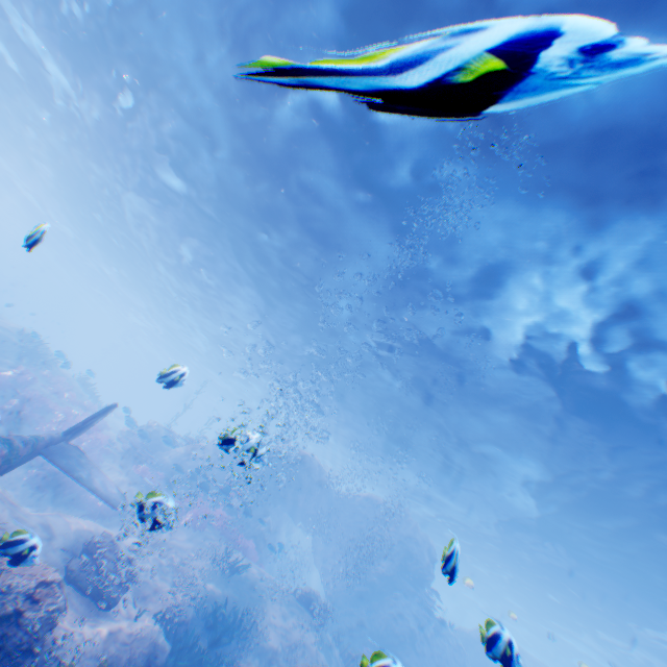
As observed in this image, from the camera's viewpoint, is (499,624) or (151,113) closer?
(499,624)

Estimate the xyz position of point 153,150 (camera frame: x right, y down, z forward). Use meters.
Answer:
(-8.89, -9.05, 16.50)

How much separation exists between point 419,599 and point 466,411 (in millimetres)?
14095

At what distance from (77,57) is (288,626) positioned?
25718mm

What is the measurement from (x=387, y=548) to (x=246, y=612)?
12942 mm

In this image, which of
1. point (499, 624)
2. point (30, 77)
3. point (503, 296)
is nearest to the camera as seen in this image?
point (499, 624)

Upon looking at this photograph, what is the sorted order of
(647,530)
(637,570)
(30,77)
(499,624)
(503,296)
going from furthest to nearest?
1. (30,77)
2. (637,570)
3. (647,530)
4. (503,296)
5. (499,624)

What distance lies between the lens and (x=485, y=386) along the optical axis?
13812 mm

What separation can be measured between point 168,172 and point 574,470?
77.2 feet

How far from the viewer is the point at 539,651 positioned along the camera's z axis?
43.6 meters

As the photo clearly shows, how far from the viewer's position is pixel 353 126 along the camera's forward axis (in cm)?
949

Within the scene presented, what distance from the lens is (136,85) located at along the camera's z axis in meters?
13.9

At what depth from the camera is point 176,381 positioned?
6.58 metres

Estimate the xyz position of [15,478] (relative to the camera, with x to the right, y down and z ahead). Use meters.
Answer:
(-12.76, 5.83, 13.37)

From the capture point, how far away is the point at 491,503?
2128 cm

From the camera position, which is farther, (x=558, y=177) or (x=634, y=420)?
(x=634, y=420)

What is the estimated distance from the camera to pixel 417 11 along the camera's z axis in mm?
6953

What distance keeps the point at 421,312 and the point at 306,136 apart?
735 cm

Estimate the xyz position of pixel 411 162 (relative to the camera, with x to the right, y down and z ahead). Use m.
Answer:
(2.14, -4.73, 9.21)

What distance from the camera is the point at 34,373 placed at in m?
19.6

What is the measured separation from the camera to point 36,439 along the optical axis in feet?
24.6

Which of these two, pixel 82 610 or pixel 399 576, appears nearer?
pixel 82 610

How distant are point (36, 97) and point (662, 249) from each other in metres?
30.8
